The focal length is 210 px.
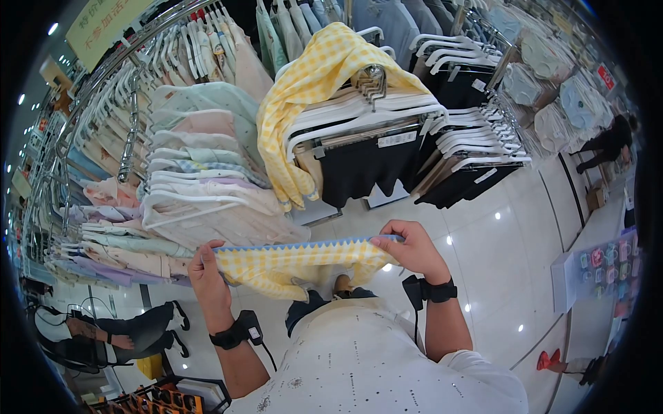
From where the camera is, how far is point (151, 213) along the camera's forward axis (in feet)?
1.329

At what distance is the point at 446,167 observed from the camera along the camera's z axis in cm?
58.3

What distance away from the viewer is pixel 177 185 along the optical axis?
385 millimetres

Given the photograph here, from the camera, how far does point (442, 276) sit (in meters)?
0.310

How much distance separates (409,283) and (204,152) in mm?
545

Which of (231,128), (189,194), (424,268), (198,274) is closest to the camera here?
(198,274)

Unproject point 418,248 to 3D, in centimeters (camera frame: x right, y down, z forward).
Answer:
(15.0, 8.2, 32.3)

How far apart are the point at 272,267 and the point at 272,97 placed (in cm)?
30.8

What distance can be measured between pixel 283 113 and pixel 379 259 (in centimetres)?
32.7

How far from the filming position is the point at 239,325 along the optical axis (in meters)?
0.305

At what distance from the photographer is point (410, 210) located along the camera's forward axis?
4.492 ft

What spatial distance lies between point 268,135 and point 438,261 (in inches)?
14.71

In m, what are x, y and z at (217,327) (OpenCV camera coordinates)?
(-0.184, 0.217, 0.274)

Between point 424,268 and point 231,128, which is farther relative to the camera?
point 231,128

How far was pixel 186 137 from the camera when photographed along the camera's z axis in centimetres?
46.1

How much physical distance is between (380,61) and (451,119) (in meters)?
0.315

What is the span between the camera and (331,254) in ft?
1.187

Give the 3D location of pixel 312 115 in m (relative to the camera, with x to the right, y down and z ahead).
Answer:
(-0.028, -0.156, 0.377)

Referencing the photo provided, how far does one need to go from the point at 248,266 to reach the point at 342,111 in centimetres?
32.4

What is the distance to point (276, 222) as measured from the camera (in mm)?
733

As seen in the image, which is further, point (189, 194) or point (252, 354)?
point (189, 194)

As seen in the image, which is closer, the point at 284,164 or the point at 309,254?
the point at 309,254

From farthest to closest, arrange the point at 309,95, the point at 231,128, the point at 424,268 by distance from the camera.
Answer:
the point at 231,128, the point at 309,95, the point at 424,268
